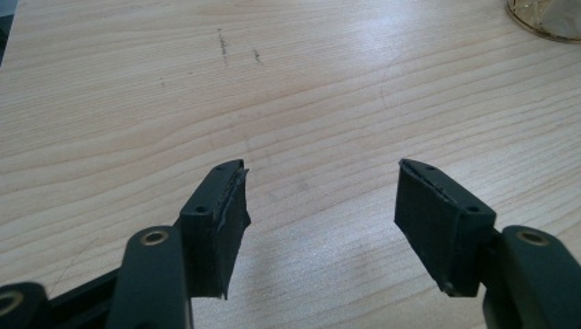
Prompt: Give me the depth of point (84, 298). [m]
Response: Its depth is about 0.06m.

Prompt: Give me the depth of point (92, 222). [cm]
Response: I'd say 14cm.

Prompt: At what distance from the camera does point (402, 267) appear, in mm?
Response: 127mm, roughly.

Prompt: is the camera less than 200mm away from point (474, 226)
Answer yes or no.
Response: Yes

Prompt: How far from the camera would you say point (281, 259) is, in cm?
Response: Close to 13cm.

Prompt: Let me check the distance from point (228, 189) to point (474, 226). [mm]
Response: They're about 63mm apart.

